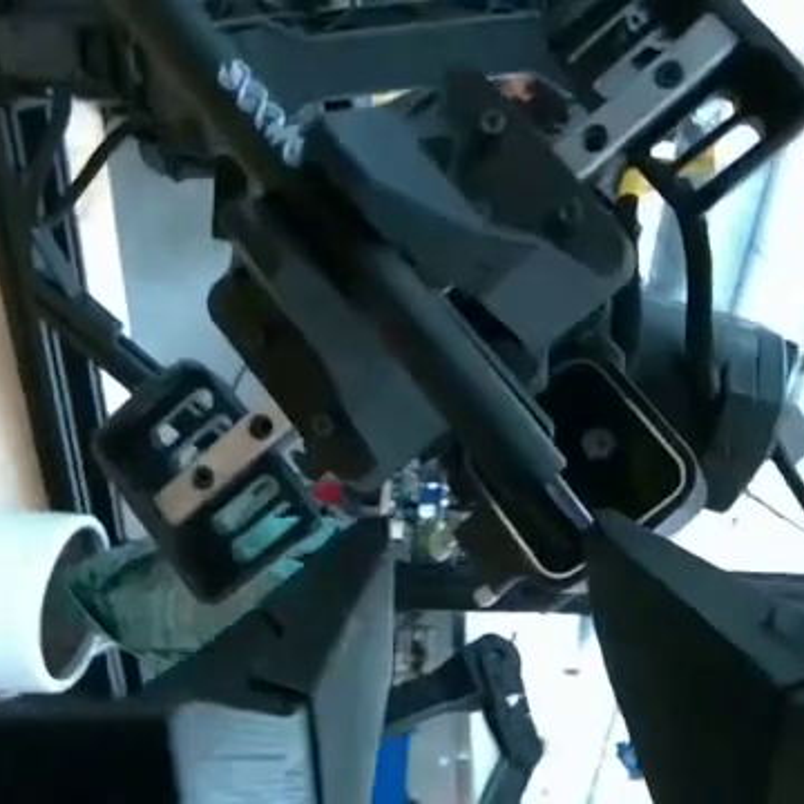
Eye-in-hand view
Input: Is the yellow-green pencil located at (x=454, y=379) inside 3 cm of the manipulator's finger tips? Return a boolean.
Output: I can't tell, because I don't see any yellow-green pencil.
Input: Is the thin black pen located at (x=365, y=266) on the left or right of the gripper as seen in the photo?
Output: Left, that's it.
